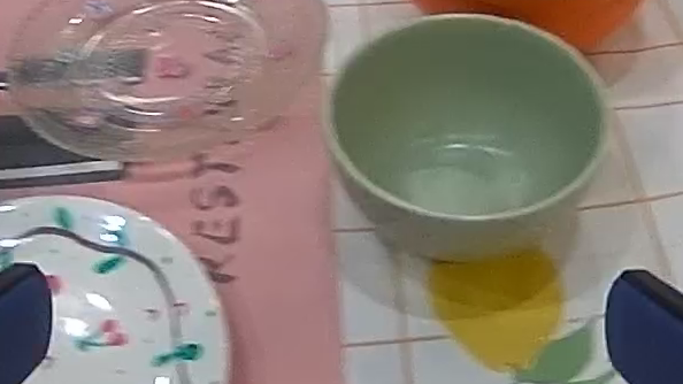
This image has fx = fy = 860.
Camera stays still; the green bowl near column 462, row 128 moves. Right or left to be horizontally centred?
Left

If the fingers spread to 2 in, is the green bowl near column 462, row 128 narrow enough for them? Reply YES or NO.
NO

